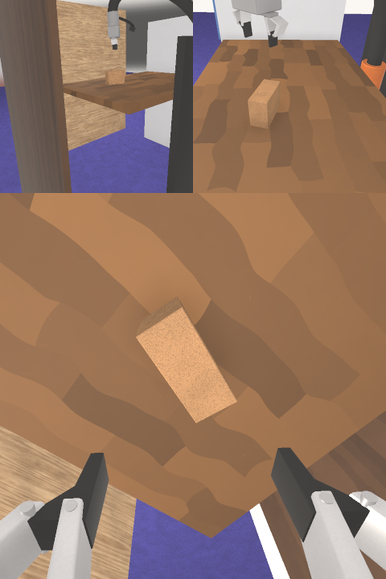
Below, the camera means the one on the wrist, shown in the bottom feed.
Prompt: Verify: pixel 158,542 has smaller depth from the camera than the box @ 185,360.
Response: No.

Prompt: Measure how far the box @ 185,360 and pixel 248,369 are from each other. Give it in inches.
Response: The distance from the box @ 185,360 to pixel 248,369 is 4.6 in.

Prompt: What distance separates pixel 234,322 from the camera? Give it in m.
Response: From the lens, pixel 234,322 is about 0.285 m away.

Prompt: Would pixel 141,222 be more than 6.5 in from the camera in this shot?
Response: Yes.

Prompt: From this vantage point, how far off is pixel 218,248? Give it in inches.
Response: The z-distance from the camera to pixel 218,248 is 9.9 in.

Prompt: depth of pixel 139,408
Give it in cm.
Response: Along the camera's viewing axis, pixel 139,408 is 31.9 cm out.

